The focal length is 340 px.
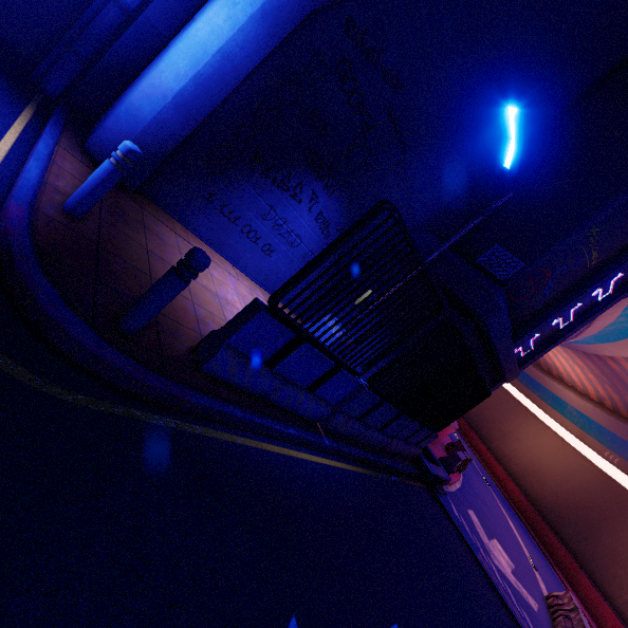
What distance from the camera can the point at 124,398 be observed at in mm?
2964

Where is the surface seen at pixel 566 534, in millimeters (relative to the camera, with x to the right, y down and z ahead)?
(19310, 16867, 26269)

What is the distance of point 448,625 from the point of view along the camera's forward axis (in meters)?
5.07

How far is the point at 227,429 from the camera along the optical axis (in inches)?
153

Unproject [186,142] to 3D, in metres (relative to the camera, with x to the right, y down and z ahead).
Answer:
(-2.27, -3.06, 5.97)

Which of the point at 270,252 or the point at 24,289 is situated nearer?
the point at 24,289

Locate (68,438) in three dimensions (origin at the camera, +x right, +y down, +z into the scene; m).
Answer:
(-1.69, 0.85, 2.33)

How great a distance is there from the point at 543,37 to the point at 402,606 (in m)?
11.0

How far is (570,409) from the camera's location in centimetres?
3359

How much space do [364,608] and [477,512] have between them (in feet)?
40.9

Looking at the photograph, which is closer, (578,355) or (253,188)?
(253,188)

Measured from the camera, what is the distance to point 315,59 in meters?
5.94

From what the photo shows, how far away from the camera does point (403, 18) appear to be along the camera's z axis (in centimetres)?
607

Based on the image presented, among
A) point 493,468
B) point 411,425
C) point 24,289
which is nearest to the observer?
point 24,289

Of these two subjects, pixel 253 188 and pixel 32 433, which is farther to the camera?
pixel 253 188

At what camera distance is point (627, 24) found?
8069 mm

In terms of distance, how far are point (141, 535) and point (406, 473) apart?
24.4 feet

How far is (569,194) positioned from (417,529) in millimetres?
8238

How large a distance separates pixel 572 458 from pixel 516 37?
118ft

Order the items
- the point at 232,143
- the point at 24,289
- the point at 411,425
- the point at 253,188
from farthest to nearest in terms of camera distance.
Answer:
the point at 411,425
the point at 253,188
the point at 232,143
the point at 24,289

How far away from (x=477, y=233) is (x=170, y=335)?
8065mm

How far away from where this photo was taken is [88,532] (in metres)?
2.06

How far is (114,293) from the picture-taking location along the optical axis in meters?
3.52
